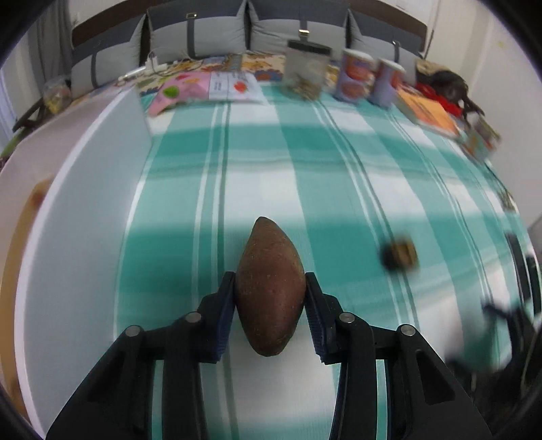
In the real scene, the point at (386, 160) and the point at (119, 326) are separated by 38.1 cm, point to point.
The z-distance from the camera to the point at (98, 188) is 13.6 cm.
The point at (104, 305) lies at roughly 12.7 cm from the camera.
Looking through the camera, the point at (334, 382) is about 12.1 cm away.
As the crow flies, the point at (334, 382) to the point at (98, 188) is 25.2 cm.
The point at (386, 160) sits deeper in the scene than the point at (120, 353), by 21.8 cm.
The distance between the lens and the point at (119, 326) is 13.1 cm.
The straight-line distance between the point at (104, 305) and the point at (120, 353) is 12.0 cm.
